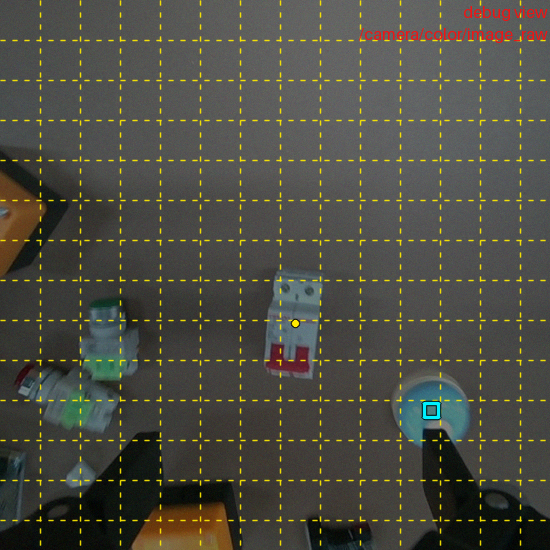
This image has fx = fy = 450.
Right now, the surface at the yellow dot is 6 inches from the gripper tips.
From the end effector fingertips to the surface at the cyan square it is 9 inches.
